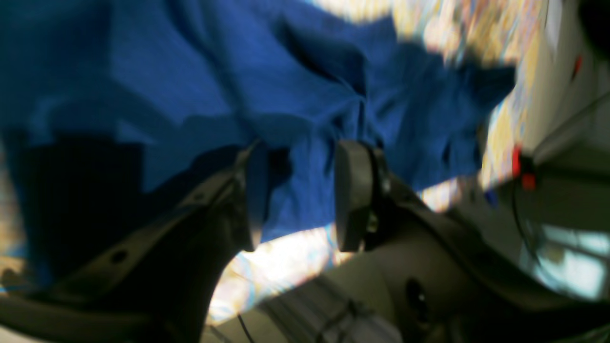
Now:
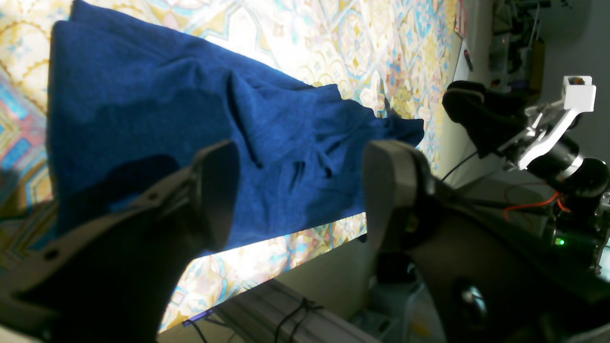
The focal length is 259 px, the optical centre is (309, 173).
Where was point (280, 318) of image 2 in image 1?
[322, 323]
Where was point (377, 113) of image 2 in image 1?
[448, 55]
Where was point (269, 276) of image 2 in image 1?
[307, 274]
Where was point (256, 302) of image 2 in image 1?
[297, 296]
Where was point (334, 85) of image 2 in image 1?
[387, 16]
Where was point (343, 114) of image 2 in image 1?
[401, 60]
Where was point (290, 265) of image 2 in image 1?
[333, 260]
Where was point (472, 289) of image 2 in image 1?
on the gripper
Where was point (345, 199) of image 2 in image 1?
[404, 175]
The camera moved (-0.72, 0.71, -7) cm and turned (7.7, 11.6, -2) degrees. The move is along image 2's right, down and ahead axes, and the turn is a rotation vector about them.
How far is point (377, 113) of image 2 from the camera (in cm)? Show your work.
In image 1: (448, 55)
Lens distortion: small
With the camera's turn undone = (448, 55) rotated by (-7.7, -11.6, 2) degrees = (385, 106)
Disparity in x = 385 − 377 = 8 px, too small to triangulate
Estimated depth ≈ 43.7 cm
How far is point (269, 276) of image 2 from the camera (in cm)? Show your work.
In image 1: (307, 274)
Lens distortion: small
With the camera's turn undone = (307, 274) rotated by (-7.7, -11.6, 2) degrees = (247, 319)
Disparity in y = 319 − 276 = 43 px
Pixels from centre = 319 − 173 = 146 px
Depth = (focal length × move down − pixels from centre × move ahead) ÷ disparity = (259 × 0.71 − 146 × (-7)) ÷ 43 = (183.89 − (-1022)) ÷ 43 = 1205.89 ÷ 43 = 28.0 cm
